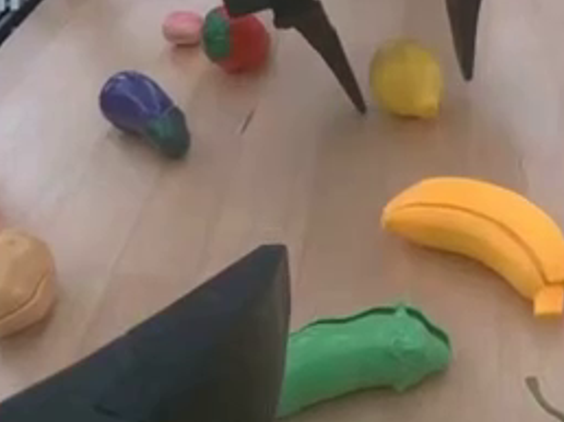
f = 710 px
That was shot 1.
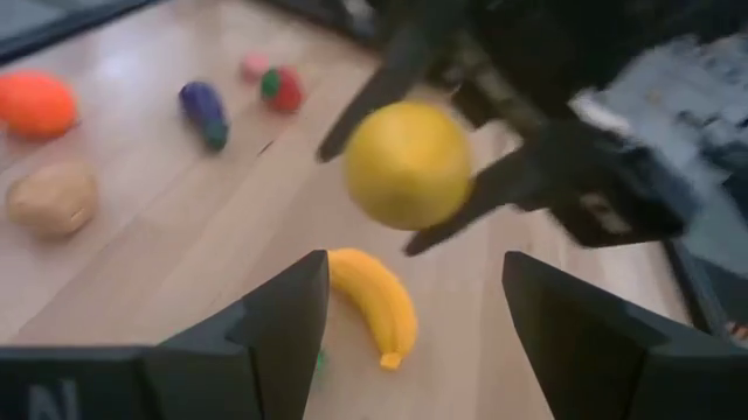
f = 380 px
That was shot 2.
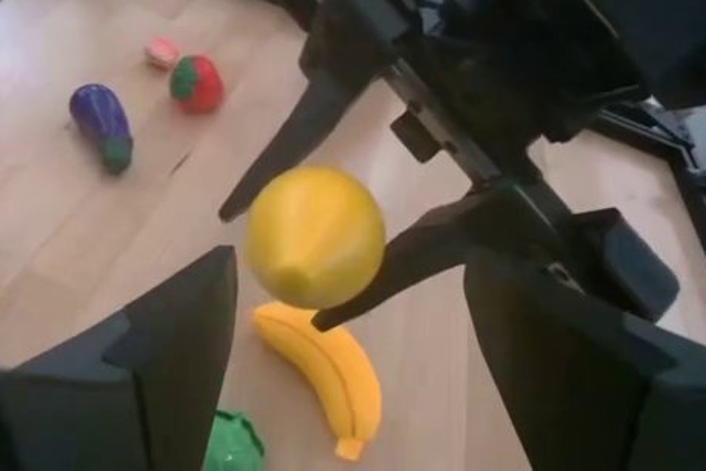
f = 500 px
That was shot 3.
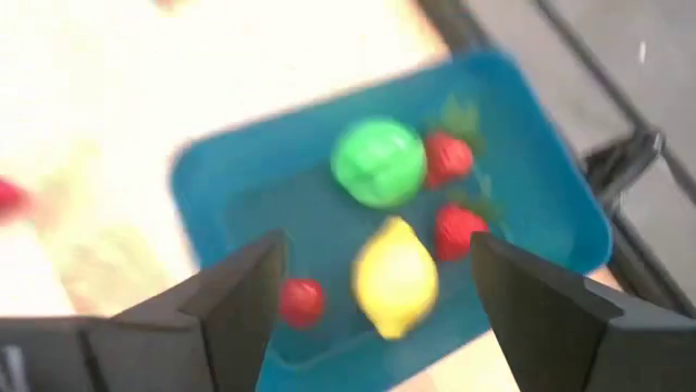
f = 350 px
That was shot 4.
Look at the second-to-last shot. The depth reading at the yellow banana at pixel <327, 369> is 274 mm.
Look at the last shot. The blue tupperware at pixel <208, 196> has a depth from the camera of 193 mm.
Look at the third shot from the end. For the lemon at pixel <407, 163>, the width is 42 mm.
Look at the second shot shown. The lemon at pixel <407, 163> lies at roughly 113 mm from the camera.
